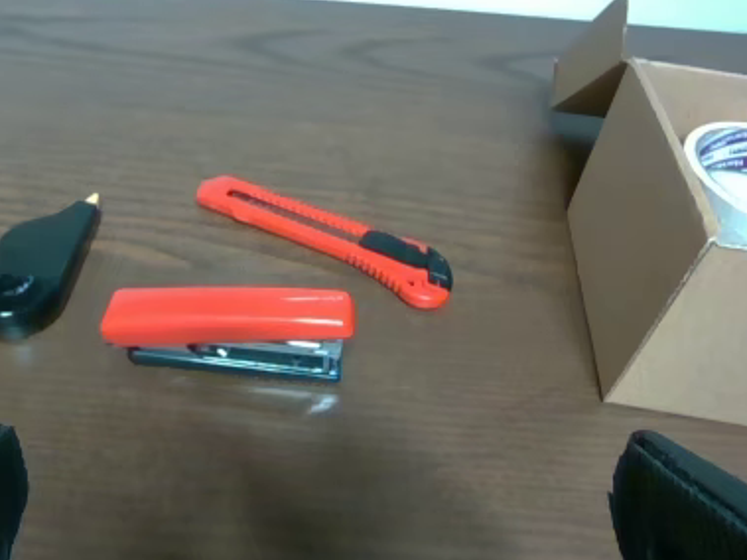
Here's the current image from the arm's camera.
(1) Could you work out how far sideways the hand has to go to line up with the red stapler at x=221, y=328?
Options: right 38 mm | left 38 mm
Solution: left 38 mm
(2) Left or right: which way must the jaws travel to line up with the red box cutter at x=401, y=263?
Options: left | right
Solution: right
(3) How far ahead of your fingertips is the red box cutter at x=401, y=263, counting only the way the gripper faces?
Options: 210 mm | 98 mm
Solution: 210 mm
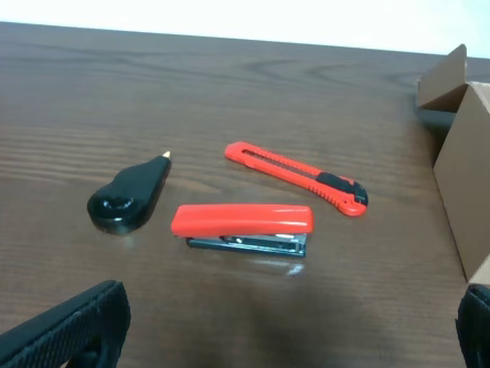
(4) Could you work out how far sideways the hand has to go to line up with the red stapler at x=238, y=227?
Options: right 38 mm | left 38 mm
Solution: left 38 mm
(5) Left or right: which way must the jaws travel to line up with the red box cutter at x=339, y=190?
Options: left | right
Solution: right
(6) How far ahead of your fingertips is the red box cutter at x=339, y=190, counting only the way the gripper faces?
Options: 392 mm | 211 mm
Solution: 211 mm
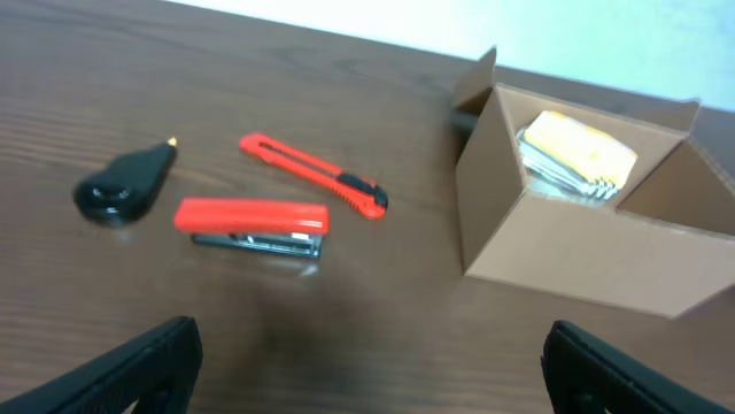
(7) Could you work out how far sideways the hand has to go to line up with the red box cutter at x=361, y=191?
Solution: Left 8 mm
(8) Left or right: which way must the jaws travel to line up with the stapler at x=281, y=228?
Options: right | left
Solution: left
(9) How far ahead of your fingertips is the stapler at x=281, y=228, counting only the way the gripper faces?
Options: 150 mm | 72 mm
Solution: 150 mm
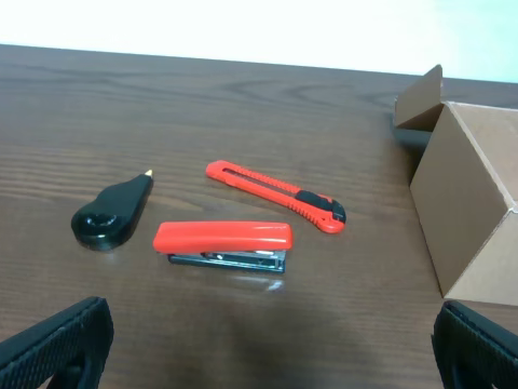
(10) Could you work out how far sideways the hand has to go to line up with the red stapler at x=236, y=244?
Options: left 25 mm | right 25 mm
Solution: left 25 mm
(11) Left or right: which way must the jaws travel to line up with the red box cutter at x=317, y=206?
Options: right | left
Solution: right
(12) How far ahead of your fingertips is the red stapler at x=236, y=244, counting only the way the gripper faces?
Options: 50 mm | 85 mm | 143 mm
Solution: 143 mm
